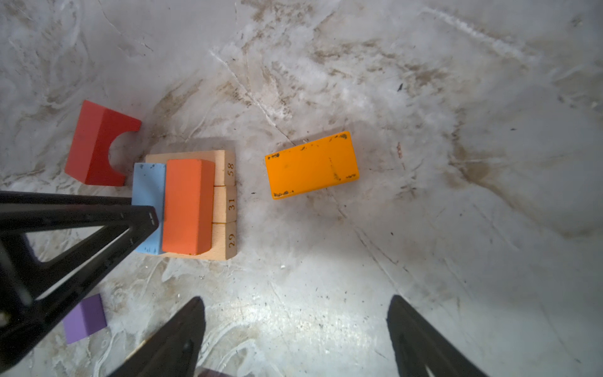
If the photo were rotated a quarter turn counterclockwise, would the dark orange block near [189, 174] end up nearer the bottom or top?
Answer: bottom
In a mirror-image copy of this photo, is the light blue block near [149, 173] to the left or right of the yellow-orange block near [317, 165]?
Answer: right
Which of the light blue block near [149, 173] or the yellow-orange block near [317, 165] does not have the other one to its right, from the camera's view?
Answer: the yellow-orange block
Tapping the red arched block near [103, 123] on its right edge sends it which way, toward the centre or away from the centre of the image?
Answer: away from the centre
